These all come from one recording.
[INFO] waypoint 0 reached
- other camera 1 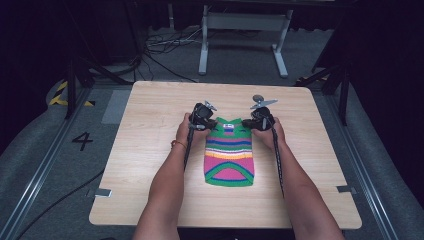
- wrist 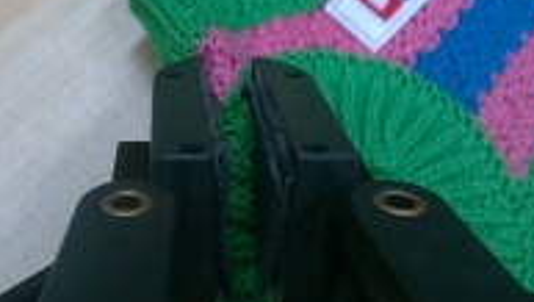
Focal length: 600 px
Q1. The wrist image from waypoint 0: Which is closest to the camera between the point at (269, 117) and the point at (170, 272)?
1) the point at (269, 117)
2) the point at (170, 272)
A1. 2

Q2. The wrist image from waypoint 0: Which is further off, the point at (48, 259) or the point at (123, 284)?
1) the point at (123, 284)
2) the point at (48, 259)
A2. 2

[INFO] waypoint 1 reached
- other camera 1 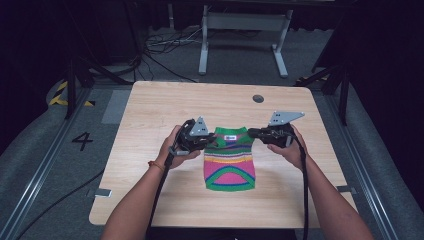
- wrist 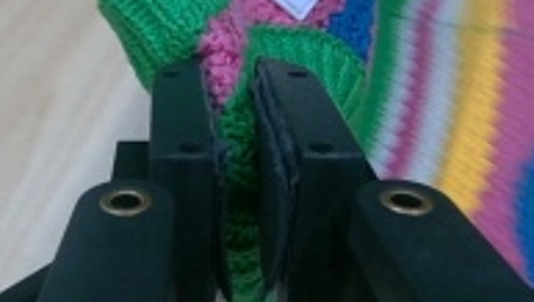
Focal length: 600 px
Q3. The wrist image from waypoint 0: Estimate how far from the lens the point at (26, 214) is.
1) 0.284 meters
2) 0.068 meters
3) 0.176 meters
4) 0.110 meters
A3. 4

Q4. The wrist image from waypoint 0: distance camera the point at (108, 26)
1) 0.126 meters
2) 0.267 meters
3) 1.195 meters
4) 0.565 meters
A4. 1

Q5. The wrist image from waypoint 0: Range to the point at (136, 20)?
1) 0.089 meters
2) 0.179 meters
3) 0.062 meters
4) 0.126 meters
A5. 4

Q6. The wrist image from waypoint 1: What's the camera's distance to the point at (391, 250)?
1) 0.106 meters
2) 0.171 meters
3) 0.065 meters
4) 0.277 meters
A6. 3

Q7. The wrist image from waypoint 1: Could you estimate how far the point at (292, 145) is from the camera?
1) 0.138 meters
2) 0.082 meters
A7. 2

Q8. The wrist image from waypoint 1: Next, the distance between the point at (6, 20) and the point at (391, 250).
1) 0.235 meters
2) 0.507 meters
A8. 1

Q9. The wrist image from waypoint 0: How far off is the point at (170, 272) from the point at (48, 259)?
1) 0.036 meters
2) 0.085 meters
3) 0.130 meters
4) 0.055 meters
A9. 4

